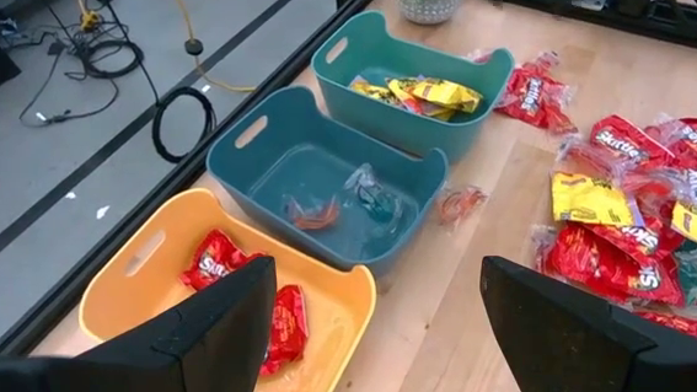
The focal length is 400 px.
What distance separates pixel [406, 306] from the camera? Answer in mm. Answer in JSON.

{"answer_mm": 364}

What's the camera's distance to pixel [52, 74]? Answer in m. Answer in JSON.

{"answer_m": 2.005}

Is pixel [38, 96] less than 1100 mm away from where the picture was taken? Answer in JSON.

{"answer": false}

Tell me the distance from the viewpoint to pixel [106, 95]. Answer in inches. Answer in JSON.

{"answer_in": 74.2}

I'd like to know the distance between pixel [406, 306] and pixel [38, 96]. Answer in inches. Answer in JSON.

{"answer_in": 89.0}

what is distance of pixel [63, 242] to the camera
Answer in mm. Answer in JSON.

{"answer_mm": 1423}

